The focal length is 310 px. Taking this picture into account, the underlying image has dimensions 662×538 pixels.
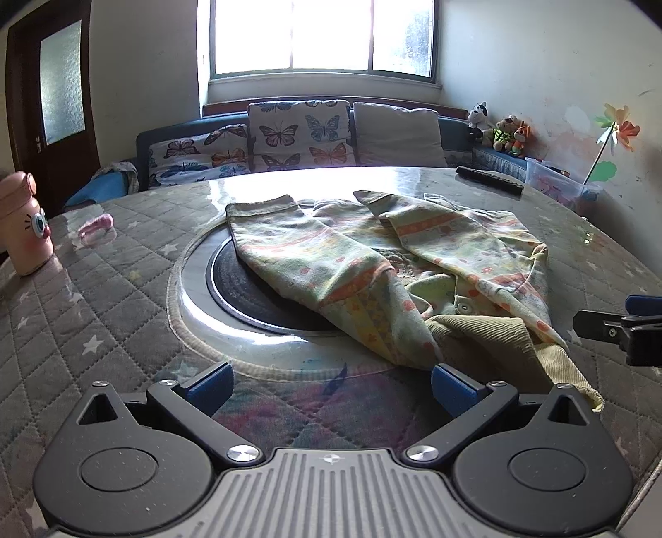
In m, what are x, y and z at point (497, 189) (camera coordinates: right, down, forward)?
(0.366, -0.227, 0.592)

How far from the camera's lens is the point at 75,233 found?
39.8 centimetres

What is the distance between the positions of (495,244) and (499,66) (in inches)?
93.14

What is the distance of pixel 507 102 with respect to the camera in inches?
66.86

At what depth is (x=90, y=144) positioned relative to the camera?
144.8 centimetres

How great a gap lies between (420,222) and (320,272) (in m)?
0.168

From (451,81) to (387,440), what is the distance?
10.126ft

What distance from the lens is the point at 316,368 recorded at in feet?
0.703

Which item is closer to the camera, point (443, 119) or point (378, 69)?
point (443, 119)

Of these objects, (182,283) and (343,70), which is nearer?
(182,283)

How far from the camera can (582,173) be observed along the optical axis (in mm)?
1279

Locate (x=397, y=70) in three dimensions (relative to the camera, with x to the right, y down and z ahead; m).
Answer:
(0.606, -2.117, 2.346)

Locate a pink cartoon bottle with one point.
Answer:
(23, 224)

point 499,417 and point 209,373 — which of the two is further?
point 209,373

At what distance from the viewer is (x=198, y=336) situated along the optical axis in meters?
0.232

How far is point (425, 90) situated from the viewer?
2411 mm

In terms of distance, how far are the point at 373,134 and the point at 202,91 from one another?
1.224m

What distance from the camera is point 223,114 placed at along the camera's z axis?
1.696m
